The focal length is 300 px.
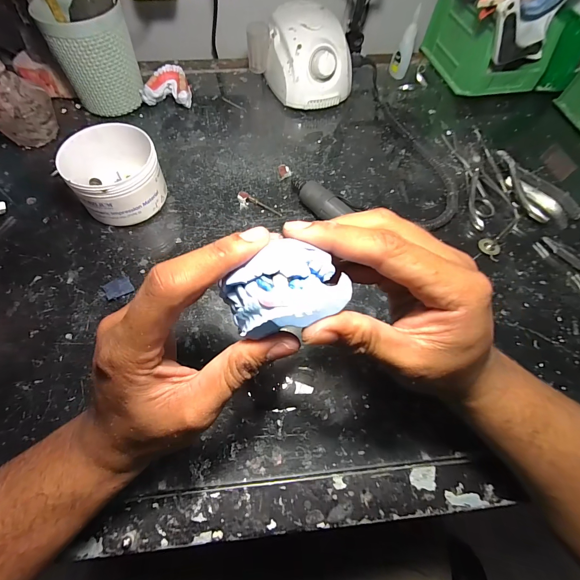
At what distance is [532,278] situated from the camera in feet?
1.10

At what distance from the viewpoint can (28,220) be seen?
32.0 centimetres

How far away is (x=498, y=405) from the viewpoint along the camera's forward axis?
0.618 ft

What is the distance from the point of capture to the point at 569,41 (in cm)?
44.9

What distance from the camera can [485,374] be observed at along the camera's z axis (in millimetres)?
184

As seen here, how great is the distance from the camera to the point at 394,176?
0.39 m

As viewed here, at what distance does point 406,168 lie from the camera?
1.319ft

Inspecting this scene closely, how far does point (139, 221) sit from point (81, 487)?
0.820 feet

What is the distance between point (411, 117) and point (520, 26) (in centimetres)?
18.0

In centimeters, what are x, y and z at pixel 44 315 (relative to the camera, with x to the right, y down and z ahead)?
(-23.4, 2.4, 27.1)

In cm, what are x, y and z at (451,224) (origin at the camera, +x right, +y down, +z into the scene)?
(18.3, -7.6, 36.3)

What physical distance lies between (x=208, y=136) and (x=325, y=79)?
0.570 feet

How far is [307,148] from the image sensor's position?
0.41m

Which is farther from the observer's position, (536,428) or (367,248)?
(536,428)

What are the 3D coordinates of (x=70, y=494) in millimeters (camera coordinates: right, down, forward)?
(-120, 111, 157)

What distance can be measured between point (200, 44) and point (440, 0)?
14.91 inches

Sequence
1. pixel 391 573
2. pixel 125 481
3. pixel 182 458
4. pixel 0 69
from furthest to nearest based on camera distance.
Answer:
pixel 391 573
pixel 0 69
pixel 182 458
pixel 125 481

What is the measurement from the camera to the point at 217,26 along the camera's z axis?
1.529ft

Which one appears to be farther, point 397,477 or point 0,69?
point 0,69

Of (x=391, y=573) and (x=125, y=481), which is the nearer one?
(x=125, y=481)

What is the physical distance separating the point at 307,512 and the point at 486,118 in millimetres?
549

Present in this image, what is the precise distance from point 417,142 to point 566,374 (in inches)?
12.27

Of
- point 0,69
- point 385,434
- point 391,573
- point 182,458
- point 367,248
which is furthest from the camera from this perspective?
point 391,573
